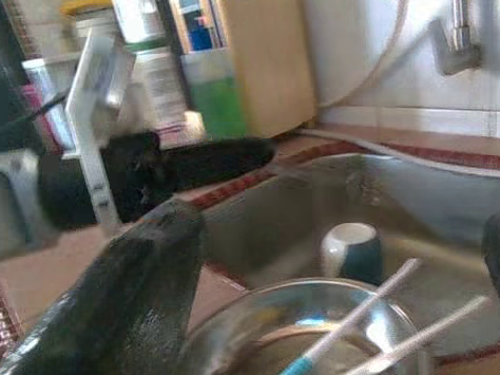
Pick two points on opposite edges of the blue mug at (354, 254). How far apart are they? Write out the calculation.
Physical span ≈ 7.8 cm
Opposite edges: (321, 254), (381, 254)
Apparent span = 381 - 321 = 60 px
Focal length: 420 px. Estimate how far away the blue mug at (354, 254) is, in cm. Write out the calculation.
Distance = focal length × physical span / apparent span = 420 × 7.8 / 60 = 54.6 cm
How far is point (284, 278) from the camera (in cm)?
61.7
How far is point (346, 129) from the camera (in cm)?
72.1
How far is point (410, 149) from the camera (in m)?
0.590
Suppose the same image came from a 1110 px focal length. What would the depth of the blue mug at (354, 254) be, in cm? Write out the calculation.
Distance = focal length × physical span / apparent span = 1110 × 7.8 / 60 = 144.3 cm
